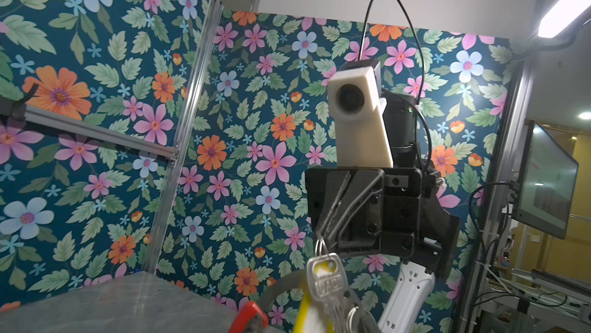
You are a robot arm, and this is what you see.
Q: If y increases upward from the bottom of the image, is the y of the yellow key tag at (312, 332) minus the y of the silver metal key at (326, 279) positive or negative?
A: negative
Q: Scanning this photo from top to bottom, which of the silver metal key at (326, 279) or the yellow key tag at (312, 332) do you reach last?
A: the yellow key tag
